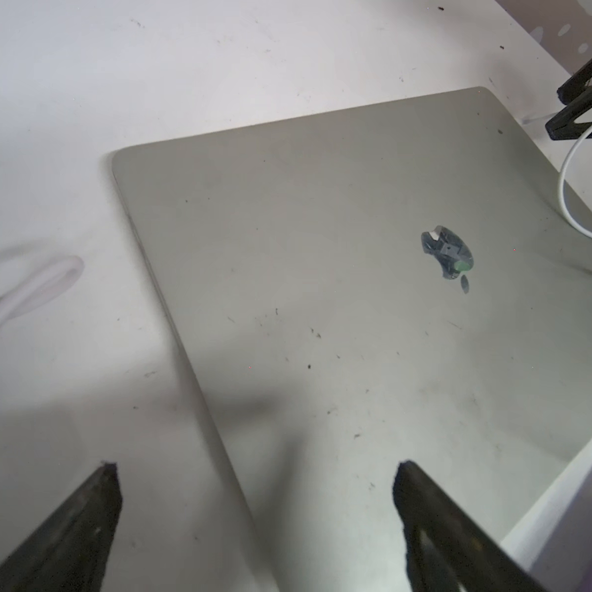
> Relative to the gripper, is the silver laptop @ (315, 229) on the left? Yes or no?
No
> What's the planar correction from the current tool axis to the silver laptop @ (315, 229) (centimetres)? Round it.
3 centimetres to the right and 4 centimetres up
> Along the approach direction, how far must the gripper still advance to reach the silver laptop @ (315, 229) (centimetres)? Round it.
10 centimetres
